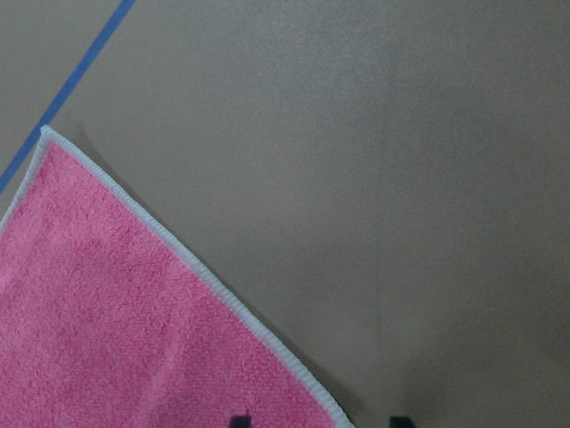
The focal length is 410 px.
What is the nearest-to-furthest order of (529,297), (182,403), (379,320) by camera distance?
(529,297), (379,320), (182,403)

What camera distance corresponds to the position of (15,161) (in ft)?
0.922

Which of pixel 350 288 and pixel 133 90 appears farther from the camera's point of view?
pixel 133 90

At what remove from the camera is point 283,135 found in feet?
0.651

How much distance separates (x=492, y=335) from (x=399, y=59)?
11.9cm

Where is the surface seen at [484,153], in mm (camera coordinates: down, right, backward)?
(-23, 78, -161)

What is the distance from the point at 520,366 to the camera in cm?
14.6

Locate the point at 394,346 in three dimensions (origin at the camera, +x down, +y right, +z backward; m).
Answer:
(0.054, 0.044, -0.165)

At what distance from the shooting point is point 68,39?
0.904 feet

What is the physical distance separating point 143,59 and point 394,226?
17.7cm

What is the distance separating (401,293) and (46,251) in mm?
210

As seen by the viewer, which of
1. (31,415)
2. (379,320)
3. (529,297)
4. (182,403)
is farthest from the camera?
(31,415)

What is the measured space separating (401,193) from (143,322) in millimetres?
143

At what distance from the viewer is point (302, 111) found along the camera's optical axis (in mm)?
196

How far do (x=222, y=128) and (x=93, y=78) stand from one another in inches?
4.27

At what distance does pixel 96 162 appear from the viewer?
0.248 metres

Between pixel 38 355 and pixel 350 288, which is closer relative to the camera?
pixel 350 288

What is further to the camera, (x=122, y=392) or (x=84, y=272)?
(x=84, y=272)

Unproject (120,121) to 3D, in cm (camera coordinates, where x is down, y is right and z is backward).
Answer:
(-5.4, -9.8, -24.4)

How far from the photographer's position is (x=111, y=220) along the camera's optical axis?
0.760ft

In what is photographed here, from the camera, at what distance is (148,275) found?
21.6cm

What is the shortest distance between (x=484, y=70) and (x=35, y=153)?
0.256 metres

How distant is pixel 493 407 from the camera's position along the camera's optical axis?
0.148 meters
